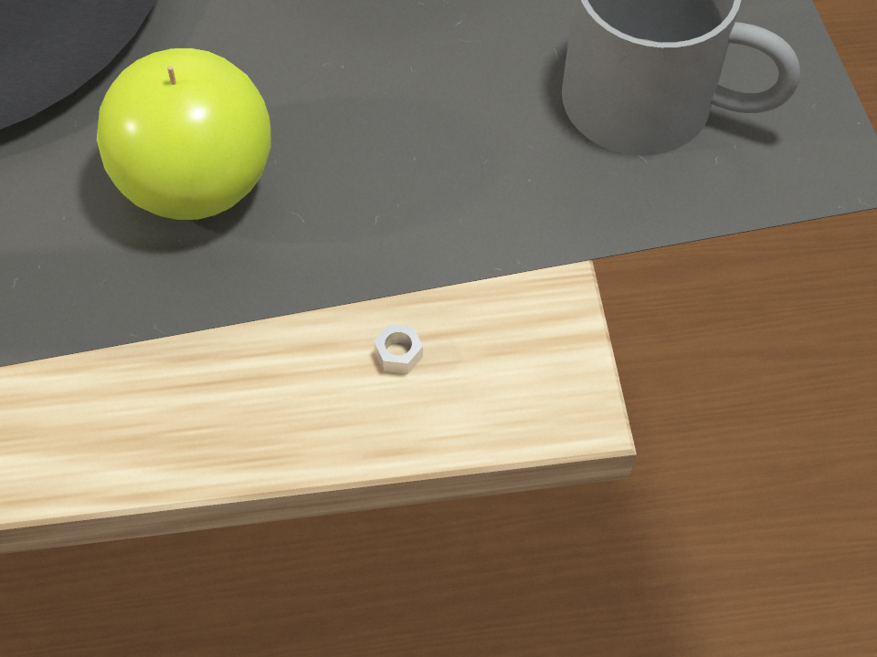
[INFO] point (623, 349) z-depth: 1.689 metres
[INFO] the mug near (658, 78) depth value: 0.662 metres
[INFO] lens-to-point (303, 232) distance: 0.685 metres
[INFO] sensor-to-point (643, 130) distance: 0.694 metres
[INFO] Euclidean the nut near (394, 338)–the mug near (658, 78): 0.171 metres
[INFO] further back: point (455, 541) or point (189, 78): Point (455, 541)
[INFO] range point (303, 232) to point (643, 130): 0.172 metres
